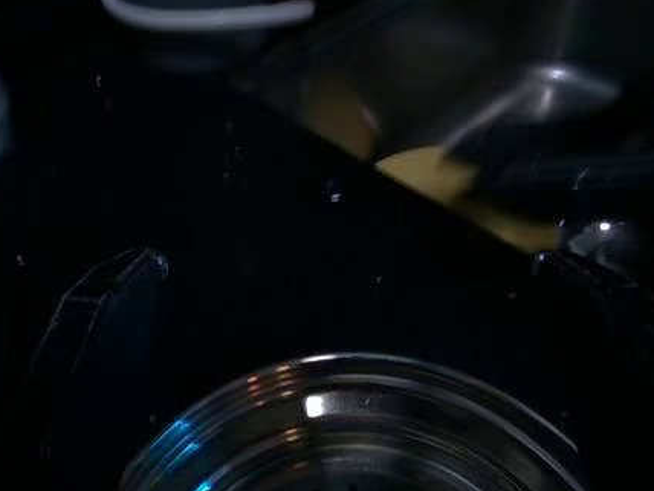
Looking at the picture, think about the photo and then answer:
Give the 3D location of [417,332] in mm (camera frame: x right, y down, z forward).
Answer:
(43, 41, 299)

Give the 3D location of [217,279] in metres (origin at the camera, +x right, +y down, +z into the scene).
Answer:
(-0.058, 0.017, 0.327)

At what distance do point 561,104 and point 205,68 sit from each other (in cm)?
44.6

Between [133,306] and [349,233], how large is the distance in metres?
0.256

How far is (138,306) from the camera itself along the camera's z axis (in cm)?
9.5

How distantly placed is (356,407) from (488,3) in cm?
49.9

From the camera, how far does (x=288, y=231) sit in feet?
1.142

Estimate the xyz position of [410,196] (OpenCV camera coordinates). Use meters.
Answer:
(0.049, -0.029, 0.364)

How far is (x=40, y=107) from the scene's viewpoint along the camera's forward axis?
1.428 feet

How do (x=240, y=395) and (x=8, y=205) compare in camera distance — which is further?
(x=8, y=205)

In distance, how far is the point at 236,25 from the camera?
40.8 centimetres

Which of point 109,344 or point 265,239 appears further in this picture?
point 265,239

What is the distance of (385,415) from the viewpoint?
0.257 m

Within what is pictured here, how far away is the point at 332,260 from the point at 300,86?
0.226 meters

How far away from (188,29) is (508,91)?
0.437 m

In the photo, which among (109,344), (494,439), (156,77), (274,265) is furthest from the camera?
(156,77)

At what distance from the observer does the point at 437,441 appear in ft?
0.838

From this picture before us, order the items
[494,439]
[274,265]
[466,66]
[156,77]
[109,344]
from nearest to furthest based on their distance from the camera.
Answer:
[109,344]
[494,439]
[274,265]
[156,77]
[466,66]

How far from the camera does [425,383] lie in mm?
250

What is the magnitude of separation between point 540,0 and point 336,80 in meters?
0.289

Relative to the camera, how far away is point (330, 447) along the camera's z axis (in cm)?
25.9

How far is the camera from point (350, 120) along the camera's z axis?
0.576 metres

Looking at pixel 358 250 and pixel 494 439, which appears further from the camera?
pixel 358 250
